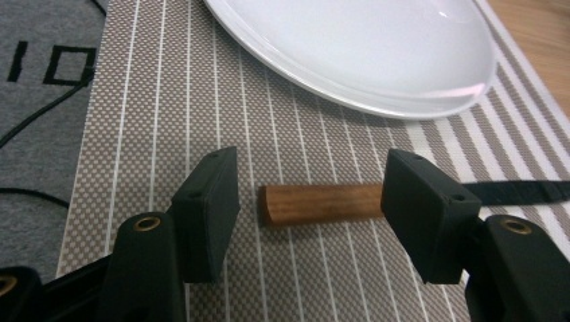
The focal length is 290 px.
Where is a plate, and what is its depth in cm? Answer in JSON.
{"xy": [393, 57], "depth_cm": 18.7}
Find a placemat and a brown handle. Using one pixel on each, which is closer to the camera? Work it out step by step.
Placemat: at (188, 98), depth ~ 13.2 cm
Brown handle: at (293, 204), depth ~ 10.7 cm
Depths: 10.7 < 13.2
Closer: brown handle
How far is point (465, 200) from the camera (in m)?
0.07
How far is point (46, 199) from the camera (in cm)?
65.8
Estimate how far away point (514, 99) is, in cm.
20.6
